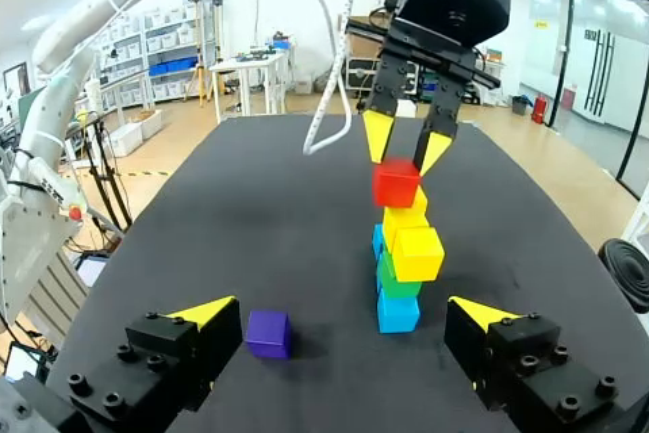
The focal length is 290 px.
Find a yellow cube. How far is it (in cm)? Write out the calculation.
Pixel: (418, 251)
Endpoints: (416, 228), (420, 281)
Apparent size = √((420 − 416)² + (281 − 228)²) = 53 px
True size ≈ 3.9 cm
Depth = focal length × true size ÷ apparent size = 290 × 3.9 ÷ 53 = 21.3 cm
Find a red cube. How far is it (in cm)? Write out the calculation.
Pixel: (396, 176)
Endpoints: (396, 158), (396, 207)
Apparent size = 207 − 158 = 49 px
True size ≈ 3.8 cm
Depth = focal length × true size ÷ apparent size = 290 × 3.8 ÷ 49 = 22.5 cm
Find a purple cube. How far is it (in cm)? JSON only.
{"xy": [268, 336], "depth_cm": 19.1}
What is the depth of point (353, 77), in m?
3.59
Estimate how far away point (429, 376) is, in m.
0.19
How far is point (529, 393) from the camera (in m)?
0.04
